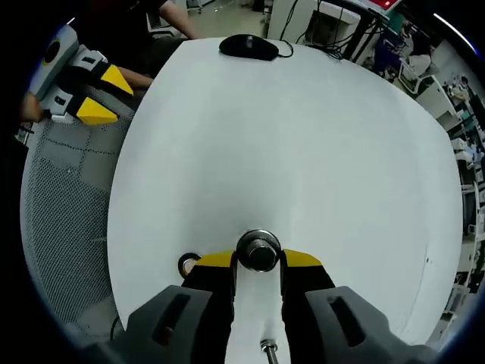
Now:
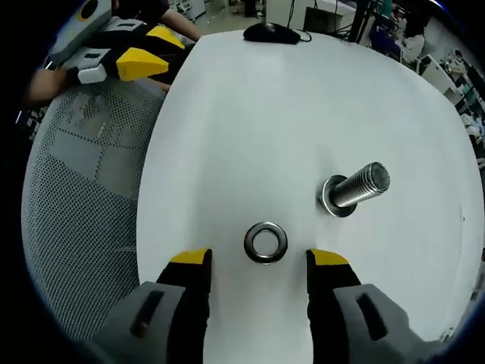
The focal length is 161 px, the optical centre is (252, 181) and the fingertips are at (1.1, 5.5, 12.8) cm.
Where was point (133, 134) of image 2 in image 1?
[110, 142]
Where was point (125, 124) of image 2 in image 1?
[101, 134]
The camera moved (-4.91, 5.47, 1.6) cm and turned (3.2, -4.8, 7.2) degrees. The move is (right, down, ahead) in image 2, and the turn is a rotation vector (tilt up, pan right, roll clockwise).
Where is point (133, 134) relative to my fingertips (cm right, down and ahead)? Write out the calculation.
Same point in image 1: (110, 142)
Lens distortion: too large to triangulate
Depth: about 16.3 cm
Right of the camera: about -15.7 cm
Down from the camera: about -6.2 cm
Offset = (right, down, depth) - fingertips = (-15.7, -6.2, 16.3) - (1.1, 5.5, 12.8) = (-16.8, -11.7, 3.5) cm
Between the fingers? no
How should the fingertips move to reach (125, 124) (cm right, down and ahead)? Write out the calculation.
Same point in image 1: (101, 134)
Lens distortion: too large to triangulate
Depth: about 15.0 cm
Right of the camera: about -16.5 cm
Down from the camera: about -7.3 cm
Offset = (right, down, depth) - fingertips = (-16.5, -7.3, 15.0) - (1.1, 5.5, 12.8) = (-17.6, -12.8, 2.2) cm
Between the fingers? no
